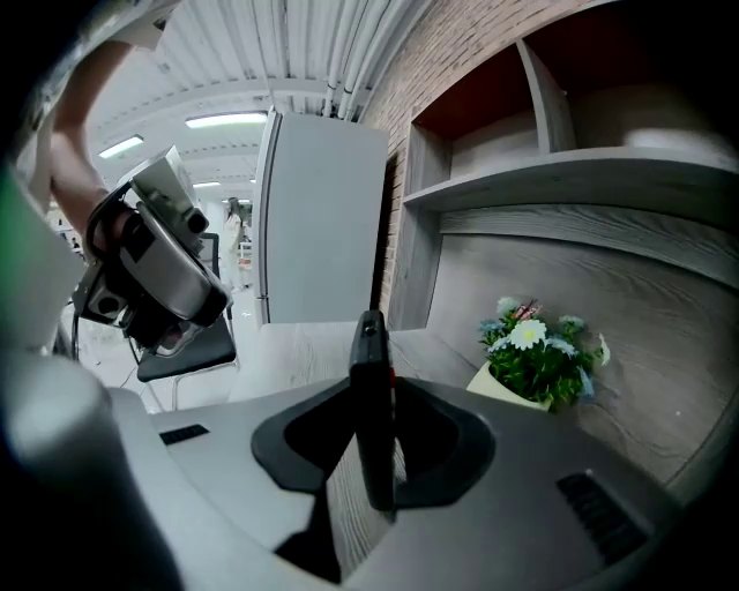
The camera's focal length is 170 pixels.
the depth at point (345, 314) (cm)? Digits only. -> 85.1
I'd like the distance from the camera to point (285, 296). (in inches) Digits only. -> 28.8
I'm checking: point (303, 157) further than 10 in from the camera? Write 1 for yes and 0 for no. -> 1
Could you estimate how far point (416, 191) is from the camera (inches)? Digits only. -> 14.8
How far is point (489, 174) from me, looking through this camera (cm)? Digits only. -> 16.6
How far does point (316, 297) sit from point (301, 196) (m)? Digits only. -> 0.440
